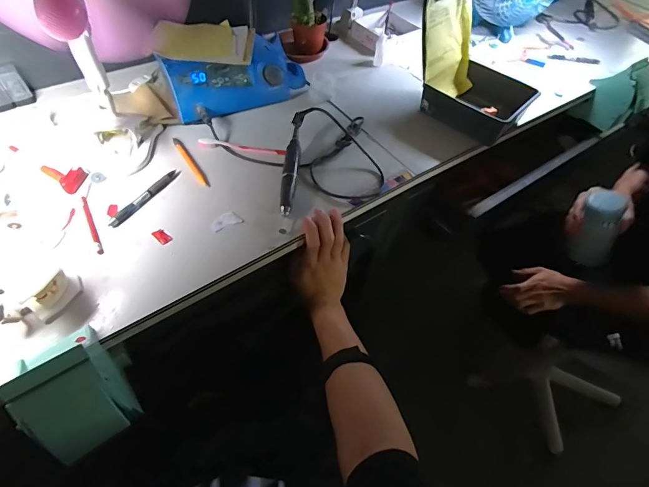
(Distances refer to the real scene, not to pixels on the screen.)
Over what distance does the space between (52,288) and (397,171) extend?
1.677ft

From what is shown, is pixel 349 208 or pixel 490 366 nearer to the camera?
pixel 349 208

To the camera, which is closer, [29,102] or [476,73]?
[29,102]

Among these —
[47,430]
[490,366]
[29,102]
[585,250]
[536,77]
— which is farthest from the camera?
[490,366]

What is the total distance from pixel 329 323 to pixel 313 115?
0.363 m

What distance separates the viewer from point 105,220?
20.57 inches

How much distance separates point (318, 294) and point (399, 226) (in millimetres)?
300

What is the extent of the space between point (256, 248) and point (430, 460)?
1011 mm

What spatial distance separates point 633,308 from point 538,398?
1.833 ft

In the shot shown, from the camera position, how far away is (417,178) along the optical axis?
2.097 feet

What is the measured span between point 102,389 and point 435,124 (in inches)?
26.53

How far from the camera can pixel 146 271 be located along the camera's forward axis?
497 mm

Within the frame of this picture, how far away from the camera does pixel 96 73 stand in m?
0.503

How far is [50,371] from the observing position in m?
0.354

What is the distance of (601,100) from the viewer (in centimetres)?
84.2

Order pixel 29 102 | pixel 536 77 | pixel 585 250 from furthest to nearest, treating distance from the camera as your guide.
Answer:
pixel 536 77 → pixel 585 250 → pixel 29 102

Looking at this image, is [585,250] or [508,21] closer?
[585,250]

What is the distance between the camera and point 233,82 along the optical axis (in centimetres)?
65.5

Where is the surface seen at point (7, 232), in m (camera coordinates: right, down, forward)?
(-0.429, -0.015, 0.503)

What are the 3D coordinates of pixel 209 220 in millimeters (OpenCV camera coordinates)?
(-166, -34, 538)

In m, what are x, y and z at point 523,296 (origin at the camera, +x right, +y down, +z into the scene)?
(0.421, 0.113, 0.785)

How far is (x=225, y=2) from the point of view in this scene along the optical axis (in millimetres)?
727

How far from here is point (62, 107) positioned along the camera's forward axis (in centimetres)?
63.1
